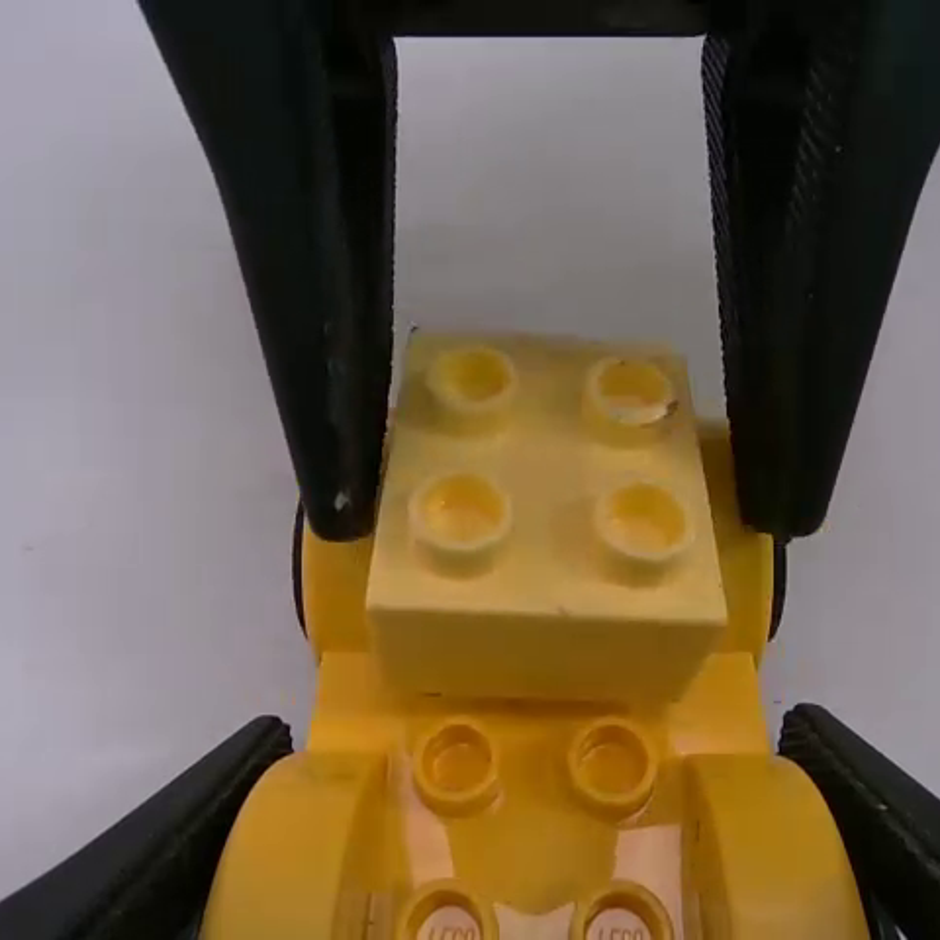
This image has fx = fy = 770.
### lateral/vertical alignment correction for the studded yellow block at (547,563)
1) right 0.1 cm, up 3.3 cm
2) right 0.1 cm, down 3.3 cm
1

